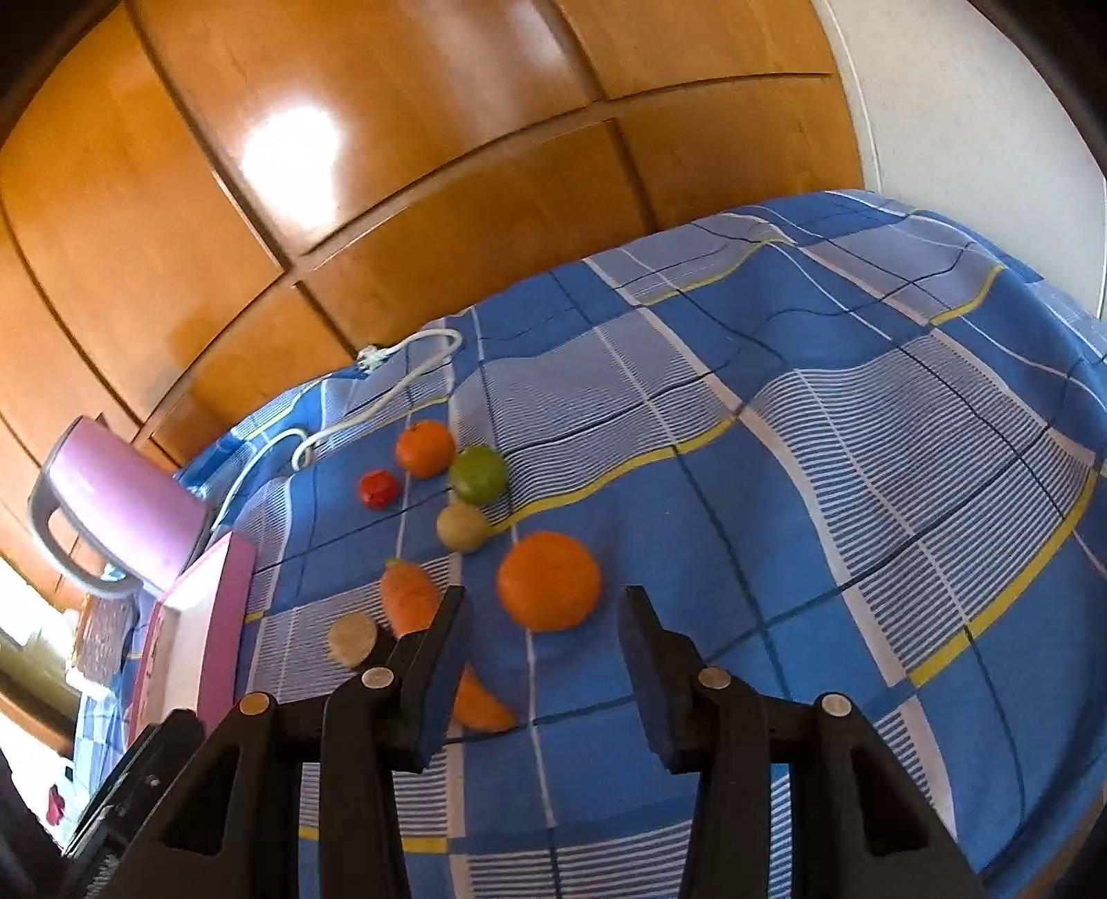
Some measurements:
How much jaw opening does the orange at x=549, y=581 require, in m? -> 0.041 m.
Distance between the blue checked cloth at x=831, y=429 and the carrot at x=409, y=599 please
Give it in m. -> 0.212 m.
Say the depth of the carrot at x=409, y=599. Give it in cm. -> 18.4 cm.
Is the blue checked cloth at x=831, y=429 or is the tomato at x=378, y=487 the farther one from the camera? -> The tomato.
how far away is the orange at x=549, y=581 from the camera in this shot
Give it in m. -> 0.159 m.
